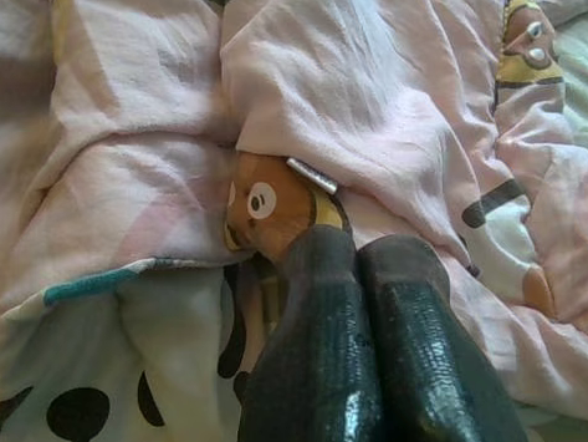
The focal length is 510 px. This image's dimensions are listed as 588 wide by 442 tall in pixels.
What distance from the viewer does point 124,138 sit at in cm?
16.3

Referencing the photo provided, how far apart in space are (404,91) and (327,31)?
62 millimetres

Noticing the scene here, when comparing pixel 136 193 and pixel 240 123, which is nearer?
pixel 136 193

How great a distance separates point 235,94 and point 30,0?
12.3cm

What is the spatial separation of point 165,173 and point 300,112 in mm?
52

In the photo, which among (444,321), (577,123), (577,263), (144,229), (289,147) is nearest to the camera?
(444,321)

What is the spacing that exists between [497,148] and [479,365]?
0.732 feet

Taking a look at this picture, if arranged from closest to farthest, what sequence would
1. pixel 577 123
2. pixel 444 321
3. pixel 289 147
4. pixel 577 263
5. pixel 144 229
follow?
pixel 444 321 < pixel 144 229 < pixel 289 147 < pixel 577 263 < pixel 577 123

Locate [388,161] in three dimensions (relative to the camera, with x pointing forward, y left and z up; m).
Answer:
(0.194, -0.036, 0.023)

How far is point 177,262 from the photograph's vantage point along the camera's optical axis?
0.527ft

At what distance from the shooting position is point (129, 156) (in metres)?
0.162

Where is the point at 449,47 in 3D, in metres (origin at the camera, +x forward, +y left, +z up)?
(0.272, -0.085, 0.095)

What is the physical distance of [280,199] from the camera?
176mm

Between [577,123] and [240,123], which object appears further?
[577,123]

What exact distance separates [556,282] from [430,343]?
18.4 centimetres

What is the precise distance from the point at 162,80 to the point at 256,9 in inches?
2.00

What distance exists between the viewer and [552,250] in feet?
0.729

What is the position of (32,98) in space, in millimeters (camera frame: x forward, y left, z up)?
(239, 122, 57)

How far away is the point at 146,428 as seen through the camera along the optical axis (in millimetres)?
180

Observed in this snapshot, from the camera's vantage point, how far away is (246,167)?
18.0cm

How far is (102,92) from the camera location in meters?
0.169

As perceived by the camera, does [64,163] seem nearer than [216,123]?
Yes

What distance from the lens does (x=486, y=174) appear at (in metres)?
0.247
